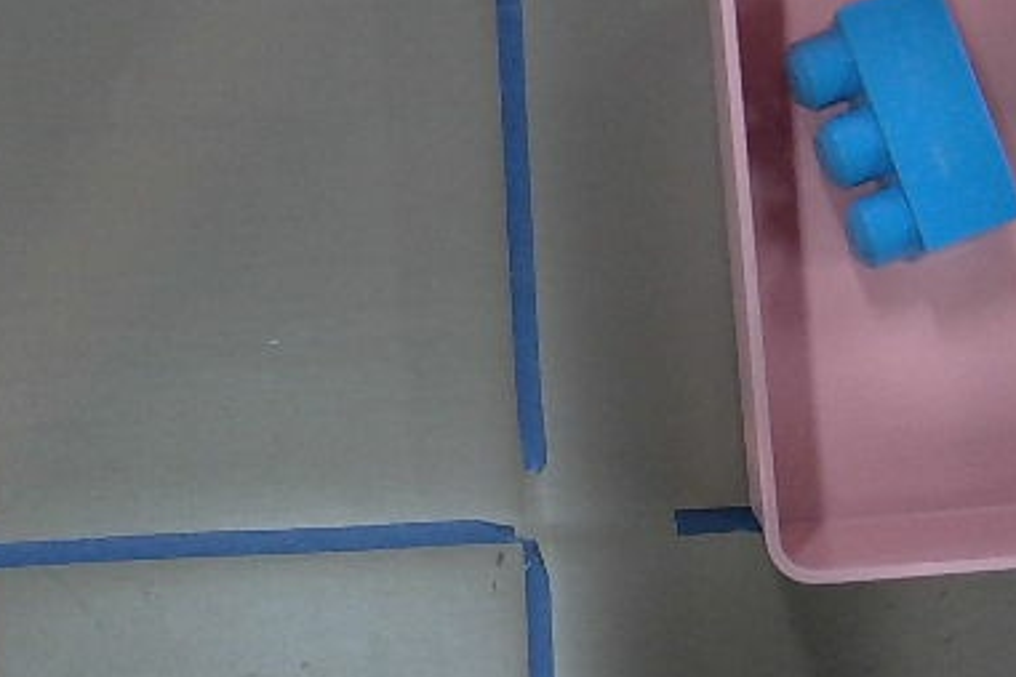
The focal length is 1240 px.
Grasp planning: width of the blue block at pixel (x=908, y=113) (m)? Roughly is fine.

~0.06 meters

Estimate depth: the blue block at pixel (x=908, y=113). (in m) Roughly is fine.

~0.45 meters

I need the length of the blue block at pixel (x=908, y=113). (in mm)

~94 millimeters

